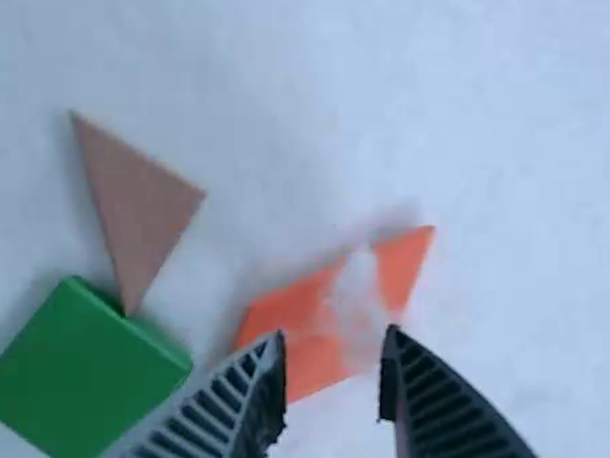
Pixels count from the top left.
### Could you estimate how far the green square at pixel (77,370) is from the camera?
Around 13.6 cm.

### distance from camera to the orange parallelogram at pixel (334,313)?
Around 14.0 cm.

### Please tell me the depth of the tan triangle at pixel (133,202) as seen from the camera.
Around 13.7 cm.

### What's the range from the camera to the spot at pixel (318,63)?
Around 14.9 cm.

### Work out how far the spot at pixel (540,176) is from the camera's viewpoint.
Around 15.4 cm.

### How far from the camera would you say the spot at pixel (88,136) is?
Around 13.5 cm.

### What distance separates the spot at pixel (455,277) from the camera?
Around 15.3 cm.

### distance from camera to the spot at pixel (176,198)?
Around 13.8 cm.

